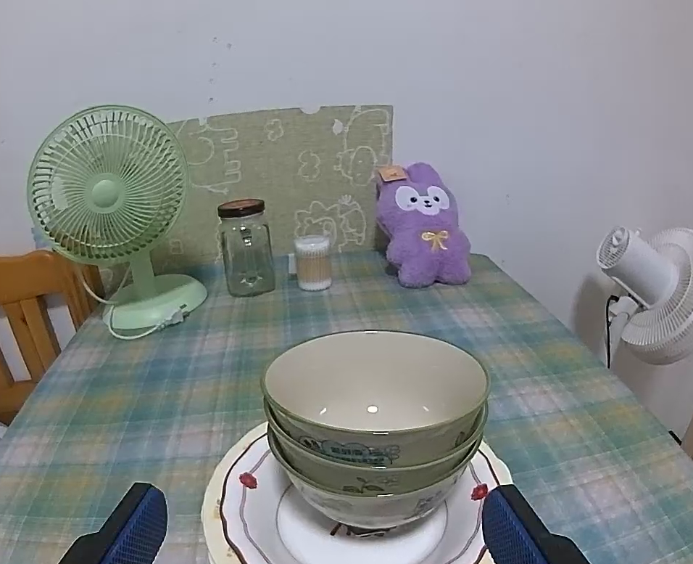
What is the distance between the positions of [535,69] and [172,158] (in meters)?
0.66

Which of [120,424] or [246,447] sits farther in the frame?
[120,424]

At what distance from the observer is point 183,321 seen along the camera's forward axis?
608mm

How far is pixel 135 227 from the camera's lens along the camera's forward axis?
1.710 ft

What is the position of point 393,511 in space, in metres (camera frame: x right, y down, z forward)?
(0.025, 0.112, 0.200)

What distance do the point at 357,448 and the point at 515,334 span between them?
0.41 metres

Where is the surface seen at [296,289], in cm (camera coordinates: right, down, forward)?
(-7.8, 1.1, 69.4)

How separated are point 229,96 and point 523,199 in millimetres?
565

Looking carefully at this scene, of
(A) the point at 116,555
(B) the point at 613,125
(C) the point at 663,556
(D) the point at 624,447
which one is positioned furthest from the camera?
(B) the point at 613,125

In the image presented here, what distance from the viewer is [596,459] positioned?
1.068 feet

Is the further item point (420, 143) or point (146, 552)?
point (420, 143)

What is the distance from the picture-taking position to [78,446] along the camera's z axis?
35.8 centimetres

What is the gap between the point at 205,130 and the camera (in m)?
0.70

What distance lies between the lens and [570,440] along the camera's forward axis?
0.35m

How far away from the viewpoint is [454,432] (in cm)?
19.1

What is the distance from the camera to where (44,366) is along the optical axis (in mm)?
768

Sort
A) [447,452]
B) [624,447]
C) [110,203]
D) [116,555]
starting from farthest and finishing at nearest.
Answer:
[110,203] > [624,447] > [447,452] > [116,555]

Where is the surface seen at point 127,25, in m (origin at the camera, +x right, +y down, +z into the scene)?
(-0.355, -0.460, 0.609)

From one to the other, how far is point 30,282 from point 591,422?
2.991ft

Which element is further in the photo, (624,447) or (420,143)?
(420,143)

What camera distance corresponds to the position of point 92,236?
49.9 centimetres

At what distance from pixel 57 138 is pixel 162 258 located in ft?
1.16

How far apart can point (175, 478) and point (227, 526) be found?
0.13 metres
